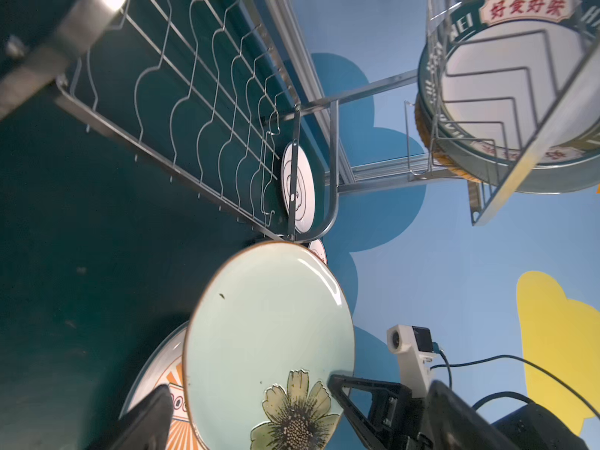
[request] How far is the surface at 165,284 from where the picture was taken (mm)? Answer in JSON.
[reply] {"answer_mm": 266}
[request] Looking at this photo, is the surface at 153,221 or the surface at 594,388 farther from where the picture was taken? Answer in JSON.
[reply] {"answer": "surface at 594,388"}
[request] Camera-to-surface at 287,393 range (mm)? Answer in JSON.
[reply] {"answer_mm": 239}
